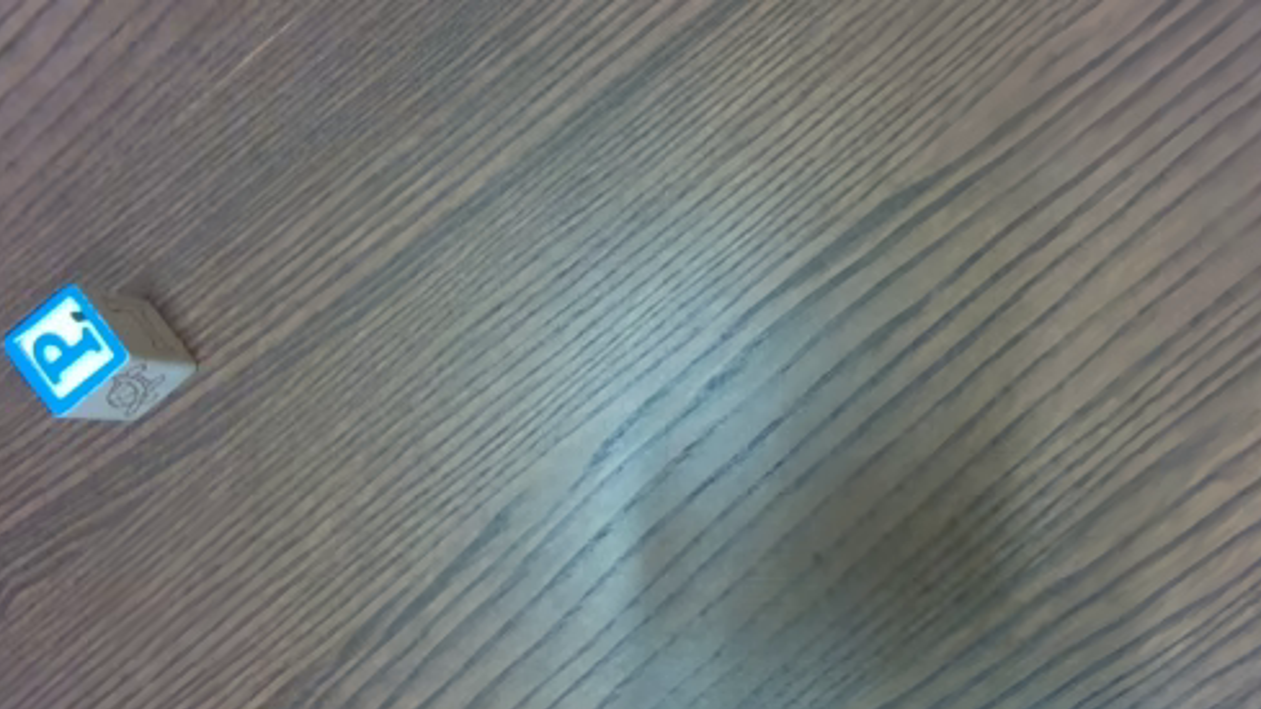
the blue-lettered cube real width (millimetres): 42
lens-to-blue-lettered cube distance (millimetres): 249
